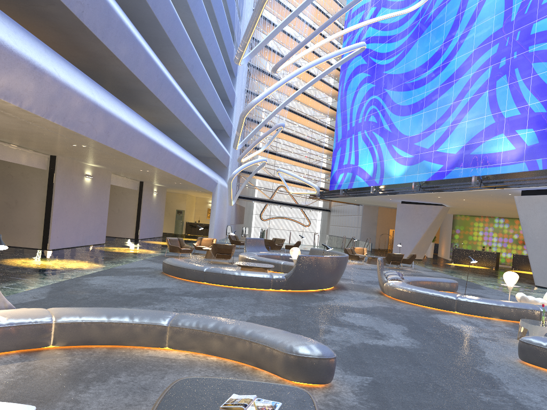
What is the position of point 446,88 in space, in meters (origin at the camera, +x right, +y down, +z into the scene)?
(9.98, -7.64, 27.34)

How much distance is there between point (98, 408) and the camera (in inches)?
162

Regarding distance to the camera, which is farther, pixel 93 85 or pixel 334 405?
pixel 93 85

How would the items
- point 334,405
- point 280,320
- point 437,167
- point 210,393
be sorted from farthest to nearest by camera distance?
point 437,167
point 280,320
point 334,405
point 210,393

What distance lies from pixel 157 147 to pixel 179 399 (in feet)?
48.3

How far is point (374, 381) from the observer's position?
5551mm

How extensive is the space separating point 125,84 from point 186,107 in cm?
316

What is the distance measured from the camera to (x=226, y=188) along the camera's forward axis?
38.0 meters

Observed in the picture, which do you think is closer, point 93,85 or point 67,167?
point 93,85

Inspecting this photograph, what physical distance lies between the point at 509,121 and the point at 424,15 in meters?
11.6

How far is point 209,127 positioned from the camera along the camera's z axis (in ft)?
95.0

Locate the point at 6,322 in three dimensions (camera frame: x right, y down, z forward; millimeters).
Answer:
(-2981, 1129, 5290)

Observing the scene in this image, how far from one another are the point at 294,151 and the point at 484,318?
43.9 m

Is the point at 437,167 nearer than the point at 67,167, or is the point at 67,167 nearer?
the point at 67,167

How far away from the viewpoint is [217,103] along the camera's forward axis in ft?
100

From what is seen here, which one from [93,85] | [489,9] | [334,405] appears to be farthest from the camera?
[489,9]

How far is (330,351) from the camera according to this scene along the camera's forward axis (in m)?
5.28

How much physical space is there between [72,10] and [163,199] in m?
22.8

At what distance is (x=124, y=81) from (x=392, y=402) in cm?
1716

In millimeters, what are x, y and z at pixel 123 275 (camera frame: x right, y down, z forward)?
(-3930, 1427, 12375)

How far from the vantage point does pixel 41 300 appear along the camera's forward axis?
8.40 m

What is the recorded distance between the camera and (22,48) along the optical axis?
8.27 metres

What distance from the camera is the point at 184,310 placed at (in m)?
8.65
